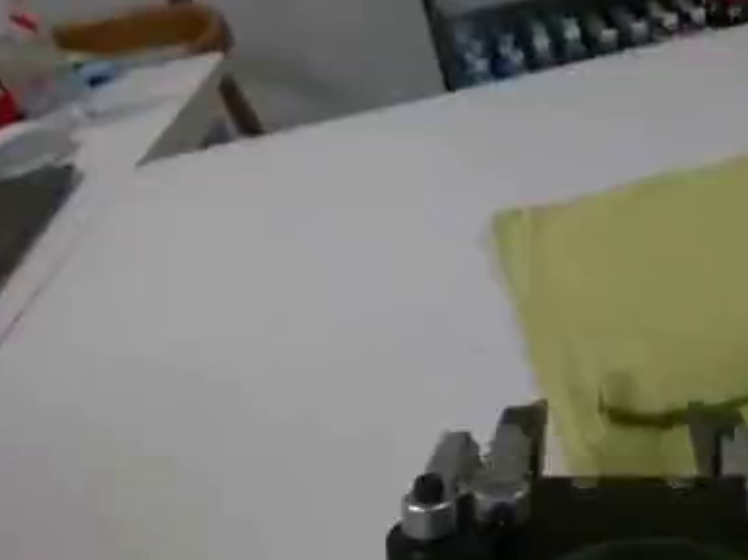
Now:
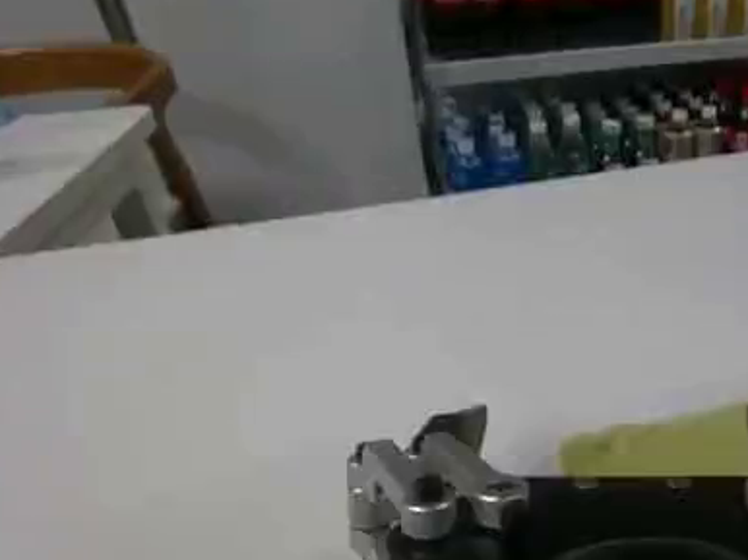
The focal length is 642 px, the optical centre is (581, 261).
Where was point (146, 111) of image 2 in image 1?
[220, 57]
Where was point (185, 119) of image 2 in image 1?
[244, 65]
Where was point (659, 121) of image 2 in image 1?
[653, 26]
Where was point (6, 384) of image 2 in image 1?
[181, 223]
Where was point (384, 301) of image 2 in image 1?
[397, 163]
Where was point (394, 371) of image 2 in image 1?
[403, 197]
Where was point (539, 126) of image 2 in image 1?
[544, 42]
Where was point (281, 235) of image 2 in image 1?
[329, 131]
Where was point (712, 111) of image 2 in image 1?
[701, 13]
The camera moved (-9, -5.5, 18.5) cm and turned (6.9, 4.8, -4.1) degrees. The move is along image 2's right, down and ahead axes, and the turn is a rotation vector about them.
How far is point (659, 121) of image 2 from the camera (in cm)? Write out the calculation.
Same point in image 1: (653, 26)
Lens distortion: small
With the camera's turn undone = (653, 26) rotated by (-6.9, -4.8, 4.1) degrees = (611, 115)
Shift in x = 611 - 659 = -48 px
Pixels from centre = 611 - 581 = 30 px
Depth = (focal length * move right - pixels from centre * move ahead) / shift = (642 * (-9) - 30 * 18.5) / (-48) = (-5778 - 555) / (-48) = -6333 / (-48) = 131.9 cm
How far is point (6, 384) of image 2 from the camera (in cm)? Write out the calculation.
Same point in image 1: (181, 223)
Lens distortion: small
With the camera's turn undone = (181, 223) rotated by (-6.9, -4.8, 4.1) degrees = (104, 268)
Shift in y = 268 - 384 = -116 px
Pixels from centre = 268 - 261 = 7 px
Depth = (focal length * move down - pixels from centre * move ahead) / shift = (642 * (-5.5) - 7 * 18.5) / (-116) = (-3531 - 129.5) / (-116) = -3660.5 / (-116) = 31.6 cm
